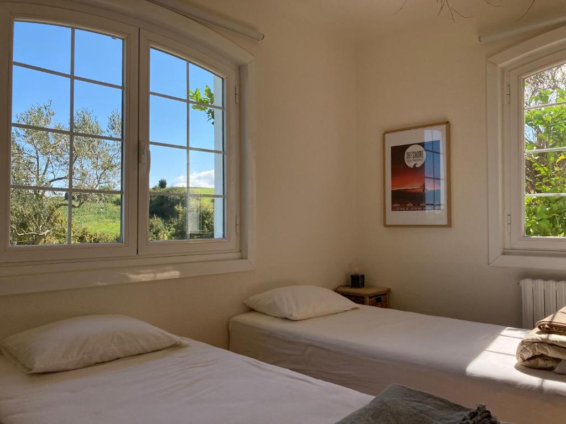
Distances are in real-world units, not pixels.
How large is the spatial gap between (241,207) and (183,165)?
0.55 metres

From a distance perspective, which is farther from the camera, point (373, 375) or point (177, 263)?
point (177, 263)

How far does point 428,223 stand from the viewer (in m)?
3.69

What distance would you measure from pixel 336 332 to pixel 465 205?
1673 millimetres

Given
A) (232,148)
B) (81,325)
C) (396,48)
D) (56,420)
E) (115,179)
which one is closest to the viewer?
(56,420)

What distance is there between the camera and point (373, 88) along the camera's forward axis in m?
4.11

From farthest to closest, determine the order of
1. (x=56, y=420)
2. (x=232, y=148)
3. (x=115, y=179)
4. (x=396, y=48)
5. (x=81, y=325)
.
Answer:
(x=396, y=48), (x=232, y=148), (x=115, y=179), (x=81, y=325), (x=56, y=420)

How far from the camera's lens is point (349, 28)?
402cm

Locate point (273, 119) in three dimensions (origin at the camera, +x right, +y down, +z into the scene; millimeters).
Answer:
(-75, -721, 3424)

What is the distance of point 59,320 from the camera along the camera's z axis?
2213 millimetres

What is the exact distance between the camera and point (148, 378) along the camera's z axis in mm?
1780

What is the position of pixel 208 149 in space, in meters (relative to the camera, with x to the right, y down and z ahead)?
(-0.52, -0.44, 3.07)

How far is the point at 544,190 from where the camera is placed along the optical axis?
3211 millimetres

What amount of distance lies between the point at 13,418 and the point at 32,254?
0.97m

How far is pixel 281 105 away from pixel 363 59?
1.21 metres

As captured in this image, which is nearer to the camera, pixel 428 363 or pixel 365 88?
pixel 428 363

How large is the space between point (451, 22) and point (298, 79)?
1.34m

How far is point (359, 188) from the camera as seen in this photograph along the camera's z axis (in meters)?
4.19

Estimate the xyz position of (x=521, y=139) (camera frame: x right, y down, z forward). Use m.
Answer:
(1.77, -0.53, 3.26)

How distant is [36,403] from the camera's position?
151cm

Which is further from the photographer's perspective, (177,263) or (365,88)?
(365,88)

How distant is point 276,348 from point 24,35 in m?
2.18

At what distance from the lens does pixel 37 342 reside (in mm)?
1872
